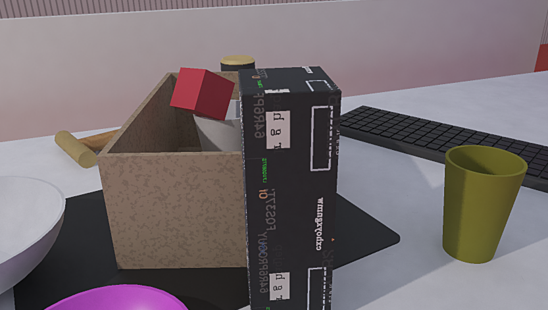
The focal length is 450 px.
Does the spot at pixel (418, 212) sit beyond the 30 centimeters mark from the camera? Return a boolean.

True

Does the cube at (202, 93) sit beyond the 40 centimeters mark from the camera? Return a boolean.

True

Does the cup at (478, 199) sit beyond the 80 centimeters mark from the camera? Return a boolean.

False

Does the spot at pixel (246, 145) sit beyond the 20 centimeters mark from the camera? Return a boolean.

True

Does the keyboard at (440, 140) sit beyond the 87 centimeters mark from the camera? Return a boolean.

False

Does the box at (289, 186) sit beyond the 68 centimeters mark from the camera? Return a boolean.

False

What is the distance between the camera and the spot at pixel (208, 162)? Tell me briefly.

The spot at pixel (208, 162) sits 39.3 centimeters from the camera.

